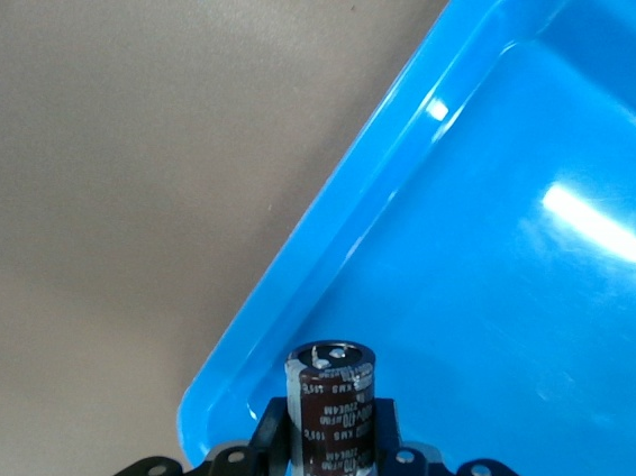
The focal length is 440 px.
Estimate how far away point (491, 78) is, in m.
0.17
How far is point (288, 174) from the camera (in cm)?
19.3
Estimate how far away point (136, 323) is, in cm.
22.1
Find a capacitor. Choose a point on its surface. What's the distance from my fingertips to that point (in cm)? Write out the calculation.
Where the fingertips would meet: pixel (331, 438), depth ≈ 16.4 cm
Capacitor: pixel (329, 420), depth ≈ 13.7 cm
Ahead = object depth - fingertip depth = 13.7 - 16.4 = -2.7 cm
Right of the fingertips ≈ 0.1 cm
Down from the fingertips ≈ -1.6 cm
Straight-line distance = √(ahead² + right² + down²) = √((-2.7)² + 0.1² + (-1.6)²) = 3.1 cm
